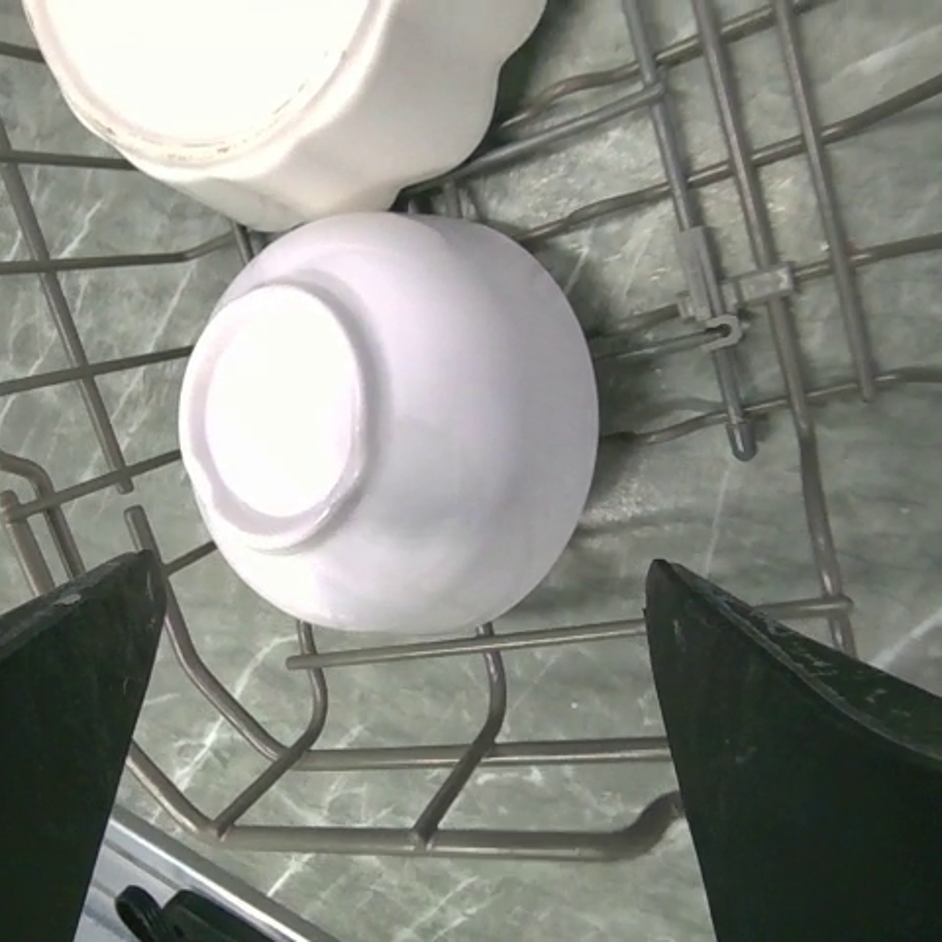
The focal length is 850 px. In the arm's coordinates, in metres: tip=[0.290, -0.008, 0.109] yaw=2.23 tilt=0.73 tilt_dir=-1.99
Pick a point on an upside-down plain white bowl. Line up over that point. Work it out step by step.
Upside-down plain white bowl: pixel (393, 420)
Going straight down, the gripper lands at: (463, 528)
Gap right in the image ≈ -0.011 m
Gap up in the image ≈ 0.023 m
Image right, in the arm's axes = (cos(yaw), sin(yaw)) = (cos(2.23), sin(2.23)) = (-0.612, 0.790)
Image up, in the arm's axes = (-sin(yaw), cos(yaw)) = (-0.790, -0.612)
Move = gap right × image right + gap up × image up = -0.011 × (-0.612, 0.790) + 0.023 × (-0.790, -0.612) = (-0.011, -0.023) m
Goal = tip + move = (0.290, -0.008) + (-0.011, -0.023) = (0.279, -0.031) m
Distance to move = √((-0.011)² + (-0.023)²) = 0.025 m
Lined up before the move (within 0.02 m)? 0.025 ≥ 0.02, so no
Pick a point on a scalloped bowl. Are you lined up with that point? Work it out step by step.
Scalloped bowl: pixel (277, 81)
Going straight down, the gripper lands at: (463, 528)
Gap right in the image ≈ -0.050 m
Gap up in the image ≈ 0.091 m
Image right, in the arm's axes = (cos(yaw), sin(yaw)) = (cos(2.23), sin(2.23)) = (-0.612, 0.790)
Image up, in the arm's axes = (-sin(yaw), cos(yaw)) = (-0.790, -0.612)
Move = gap right × image right + gap up × image up = -0.050 × (-0.612, 0.790) + 0.091 × (-0.790, -0.612) = (-0.041, -0.095) m
Goal = tip + move = (0.290, -0.008) + (-0.041, -0.095) = (0.249, -0.103) m
Distance to move = √((-0.041)² + (-0.095)²) = 0.103 m
Lined up (within 0.02 m)? 0.103 ≥ 0.02, so no
